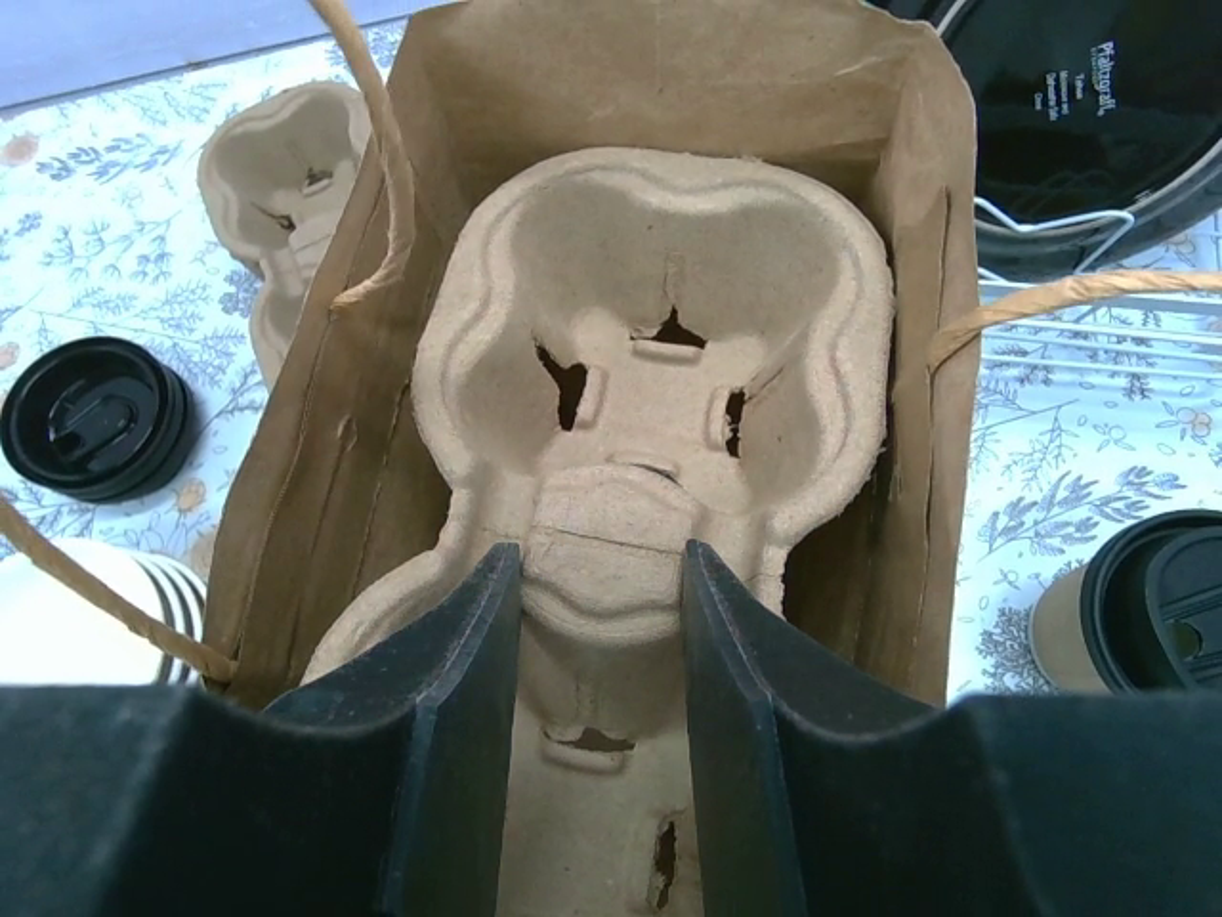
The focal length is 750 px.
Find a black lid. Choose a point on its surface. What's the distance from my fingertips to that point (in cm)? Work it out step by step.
Where the fingertips would meet: pixel (604, 563), depth: about 14.9 cm
Black lid: pixel (96, 421), depth: about 41.7 cm
Forward = object depth - fingertip depth = 41.7 - 14.9 = 26.8 cm
Right of the fingertips: about -28.8 cm
Down from the fingertips: about -4.5 cm
Distance = sqrt(forward^2 + right^2 + down^2) = sqrt(26.8^2 + (-28.8)^2 + (-4.5)^2) = 39.6 cm
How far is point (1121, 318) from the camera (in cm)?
40.5
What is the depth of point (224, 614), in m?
0.131
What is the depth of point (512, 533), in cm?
15.6
